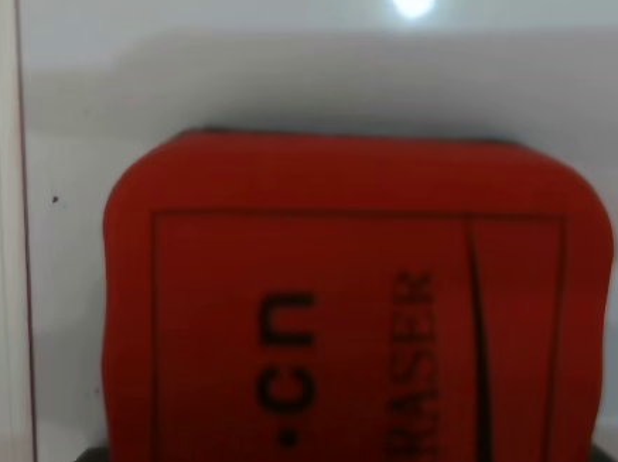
The camera is separated from pixel (386,182) by 3.4 inches.
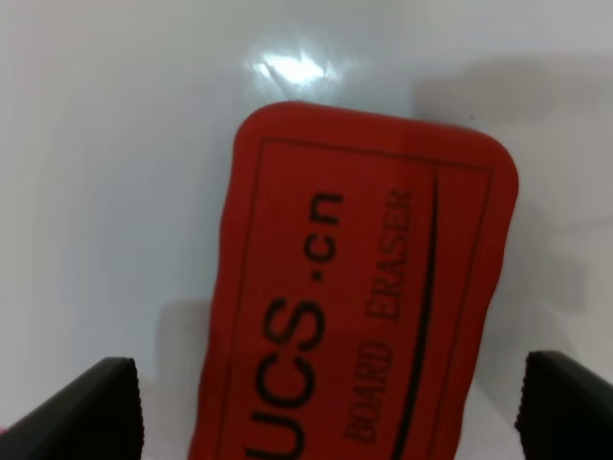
The camera is separated from pixel (63,26) by 5.3 inches.
